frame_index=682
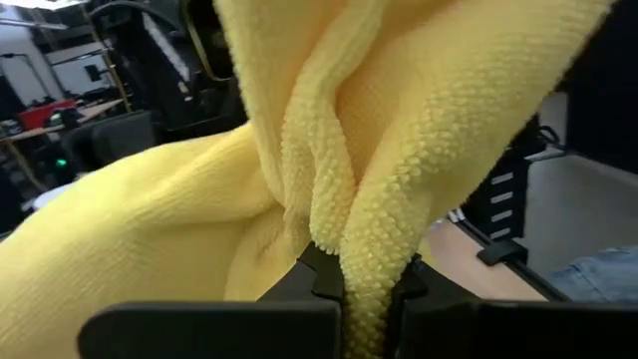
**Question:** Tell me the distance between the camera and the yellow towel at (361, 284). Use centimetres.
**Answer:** 7.1 centimeters

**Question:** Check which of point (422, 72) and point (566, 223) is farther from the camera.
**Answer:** point (566, 223)

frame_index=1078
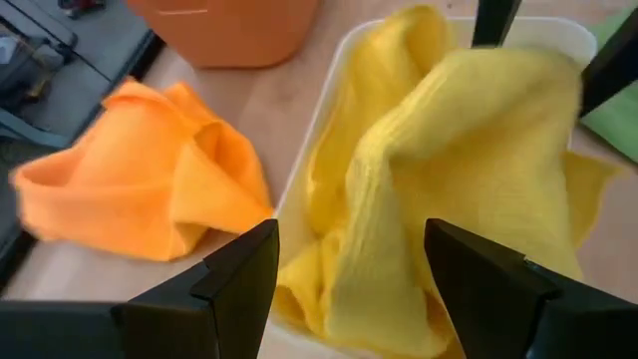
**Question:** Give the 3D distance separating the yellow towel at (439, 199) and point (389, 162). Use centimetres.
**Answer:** 2.8 centimeters

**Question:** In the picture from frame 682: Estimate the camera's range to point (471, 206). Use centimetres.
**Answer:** 62.7 centimeters

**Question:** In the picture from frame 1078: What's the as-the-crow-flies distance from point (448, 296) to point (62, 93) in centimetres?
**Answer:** 267.5 centimeters

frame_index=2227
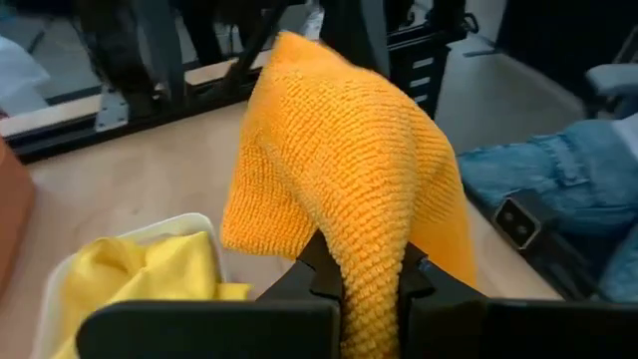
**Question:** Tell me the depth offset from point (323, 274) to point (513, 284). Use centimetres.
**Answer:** 23.8 centimeters

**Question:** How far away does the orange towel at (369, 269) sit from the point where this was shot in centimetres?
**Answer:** 7.2 centimeters

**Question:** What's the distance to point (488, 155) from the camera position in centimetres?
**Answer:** 56.7 centimeters

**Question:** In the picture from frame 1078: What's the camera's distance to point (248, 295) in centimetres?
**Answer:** 7.7 centimeters

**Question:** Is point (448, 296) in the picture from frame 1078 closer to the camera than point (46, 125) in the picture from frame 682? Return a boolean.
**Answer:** true

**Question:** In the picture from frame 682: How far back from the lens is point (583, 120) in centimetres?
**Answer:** 186.6 centimeters

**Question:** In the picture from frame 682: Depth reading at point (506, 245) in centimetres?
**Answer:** 42.1 centimeters

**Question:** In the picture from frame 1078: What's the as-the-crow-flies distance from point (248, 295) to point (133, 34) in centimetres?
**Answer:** 264.7 centimeters

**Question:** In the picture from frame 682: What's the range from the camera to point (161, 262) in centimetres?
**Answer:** 11.4 centimeters

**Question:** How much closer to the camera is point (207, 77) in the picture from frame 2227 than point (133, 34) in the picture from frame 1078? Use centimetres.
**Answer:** 151.9 centimeters

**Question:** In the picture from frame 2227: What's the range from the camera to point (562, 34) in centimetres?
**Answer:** 184.1 centimeters

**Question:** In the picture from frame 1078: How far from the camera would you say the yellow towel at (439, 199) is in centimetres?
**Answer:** 11.2 centimeters

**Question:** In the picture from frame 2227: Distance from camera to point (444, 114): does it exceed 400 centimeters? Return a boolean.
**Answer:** false

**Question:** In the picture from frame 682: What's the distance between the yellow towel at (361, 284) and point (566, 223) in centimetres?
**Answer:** 193.6 centimeters

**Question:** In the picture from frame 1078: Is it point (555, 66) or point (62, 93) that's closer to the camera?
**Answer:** point (555, 66)

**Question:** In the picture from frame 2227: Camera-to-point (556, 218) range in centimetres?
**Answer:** 29.2 centimeters

